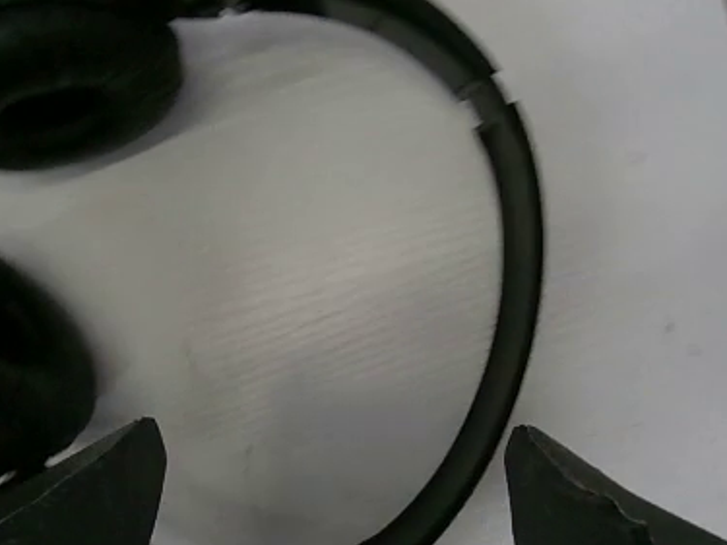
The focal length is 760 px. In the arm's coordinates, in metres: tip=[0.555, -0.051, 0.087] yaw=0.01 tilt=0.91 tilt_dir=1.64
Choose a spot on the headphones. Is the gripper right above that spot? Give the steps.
Headphones: at (22, 33)
Spot straight below the gripper: (362, 424)
Error right in the image ≈ -0.066 m
Error up in the image ≈ 0.085 m
Image right, in the arm's axes = (cos(yaw), sin(yaw)) = (cos(0.01), sin(0.01)) = (1.000, 0.010)
Image up, in the arm's axes = (-sin(yaw), cos(yaw)) = (-0.010, 1.000)
Move = error right * image right + error up * image up = -0.066 * (1.000, 0.010) + 0.085 * (-0.010, 1.000) = (-0.067, 0.084) m
New position = tip + move = (0.555, -0.051) + (-0.067, 0.084) = (0.488, 0.033) m
Distance to move = sqrt((-0.067)^2 + 0.084^2) = 0.107 m
Lined up (within 0.02 m)? 0.107 >= 0.02, so no
